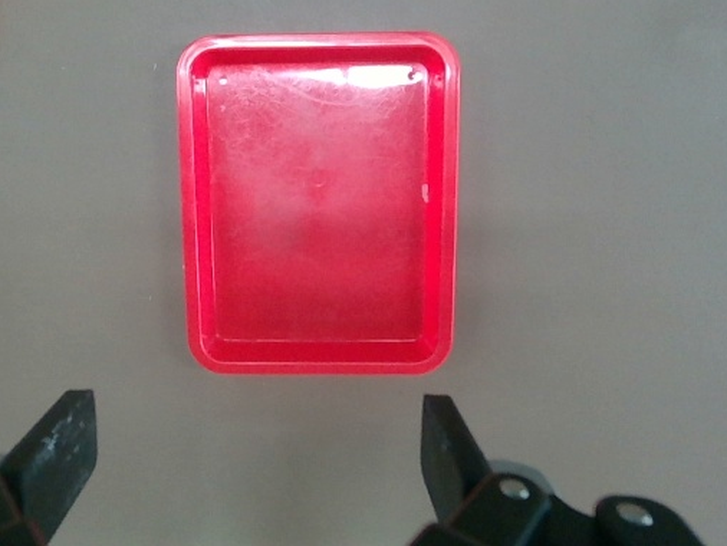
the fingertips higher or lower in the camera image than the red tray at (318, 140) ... lower
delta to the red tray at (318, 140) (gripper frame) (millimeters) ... right by 32 / up by 77 / forward by 401
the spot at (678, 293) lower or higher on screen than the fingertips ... higher
